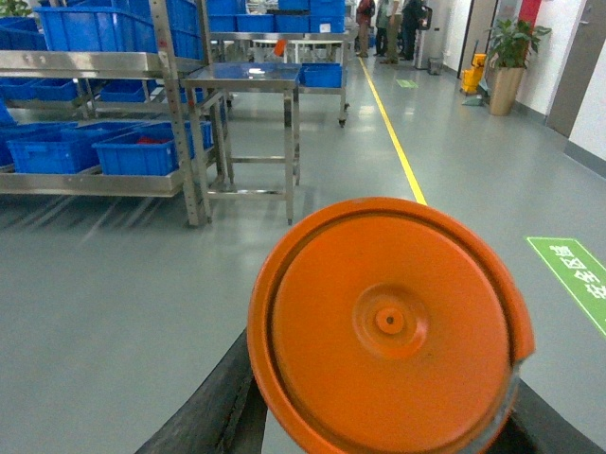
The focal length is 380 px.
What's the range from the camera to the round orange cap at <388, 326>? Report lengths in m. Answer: 0.067 m
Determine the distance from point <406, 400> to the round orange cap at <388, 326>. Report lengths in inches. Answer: 0.5 in
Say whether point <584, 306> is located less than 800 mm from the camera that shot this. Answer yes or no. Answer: No
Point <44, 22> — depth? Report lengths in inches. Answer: 59.0 in
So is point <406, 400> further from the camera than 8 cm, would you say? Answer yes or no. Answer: No
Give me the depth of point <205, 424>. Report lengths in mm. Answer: 61 mm
